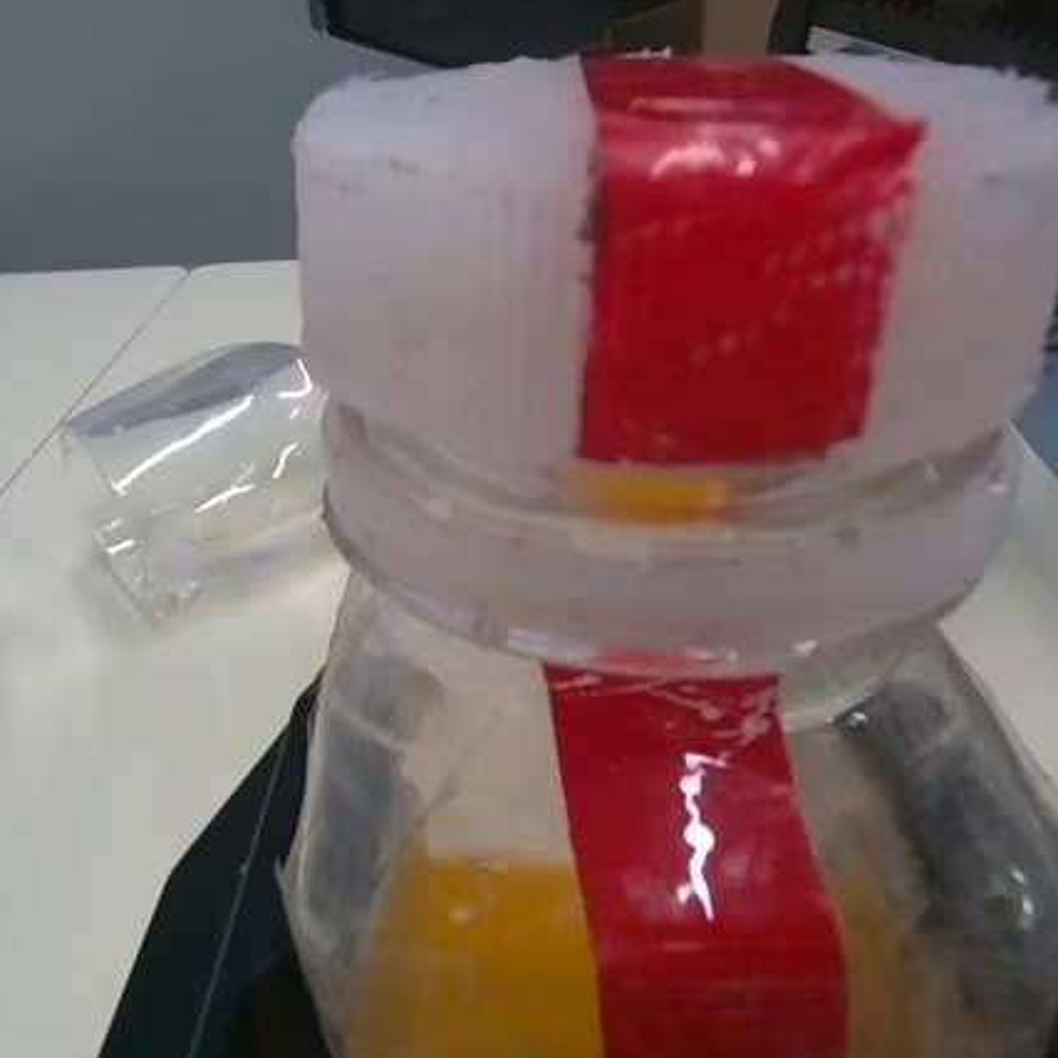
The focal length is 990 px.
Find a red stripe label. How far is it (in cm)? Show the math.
Pixel: (781, 340)
Edges: (595, 259), (893, 263)
Size in pixels = √((893 − 595)² + (263 − 259)²) = 298 px
True size ≈ 1.9 cm
Distance from the camera = focal length × true size / size in pixels = 990 × 1.9 / 298 = 6.3 cm
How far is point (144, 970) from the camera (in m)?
0.062
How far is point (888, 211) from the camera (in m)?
0.062
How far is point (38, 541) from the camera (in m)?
0.352
